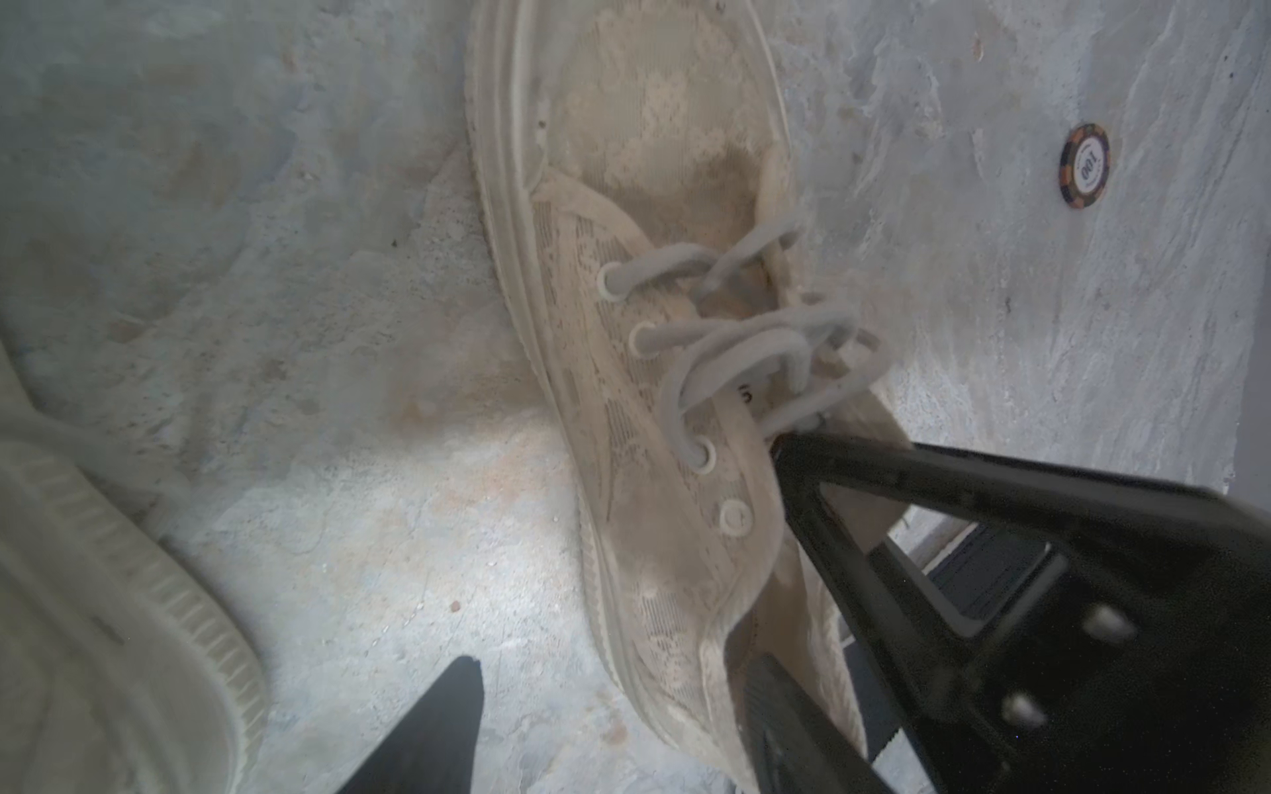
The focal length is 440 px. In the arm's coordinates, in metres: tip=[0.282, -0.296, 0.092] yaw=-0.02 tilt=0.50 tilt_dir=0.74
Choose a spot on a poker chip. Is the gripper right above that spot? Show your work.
Poker chip: at (1087, 155)
Where the gripper would land: (542, 534)
Gap right in the image ≈ 0.300 m
Gap up in the image ≈ 0.160 m
Image right, in the arm's axes = (cos(yaw), sin(yaw)) = (cos(-0.02), sin(-0.02)) = (1.000, -0.020)
Image up, in the arm's axes = (-sin(yaw), cos(yaw)) = (0.020, 1.000)
Move = gap right × image right + gap up × image up = 0.300 × (1.000, -0.020) + 0.160 × (0.020, 1.000) = (0.303, 0.154) m
New position = tip + move = (0.282, -0.296) + (0.303, 0.154) = (0.585, -0.142) m
Length of the move = √(0.303² + 0.154²) = 0.340 m
Lined up (within 0.02 m)? 0.340 ≥ 0.02, so no
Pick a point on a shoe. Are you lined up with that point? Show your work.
Shoe: at (629, 133)
Where the gripper would land: (542, 534)
Gap right in the image ≈ 0.027 m
Gap up in the image ≈ 0.128 m
Image right, in the arm's axes = (cos(yaw), sin(yaw)) = (cos(-0.02), sin(-0.02)) = (1.000, -0.020)
Image up, in the arm's axes = (-sin(yaw), cos(yaw)) = (0.020, 1.000)
Move = gap right × image right + gap up × image up = 0.027 × (1.000, -0.020) + 0.128 × (0.020, 1.000) = (0.030, 0.127) m
New position = tip + move = (0.282, -0.296) + (0.030, 0.127) = (0.312, -0.169) m
Length of the move = √(0.030² + 0.127²) = 0.130 m
Lined up (within 0.02 m)? 0.130 ≥ 0.02, so no
